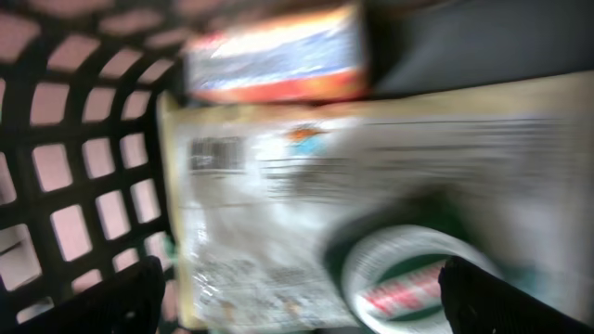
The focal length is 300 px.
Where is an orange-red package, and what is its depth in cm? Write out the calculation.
Position in the image: (290, 58)
Edge pixels: (186, 74), (364, 49)
Span in the image = sqrt((364 - 186)^2 + (74 - 49)^2) = 180 px
Actual span ≈ 7.0 cm
Distance from the camera = focal length * actual span / span in the image = 300 * 7.0 / 180 = 11.7 cm
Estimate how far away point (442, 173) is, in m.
0.12
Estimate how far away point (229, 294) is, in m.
0.14
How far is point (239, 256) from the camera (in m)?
0.14
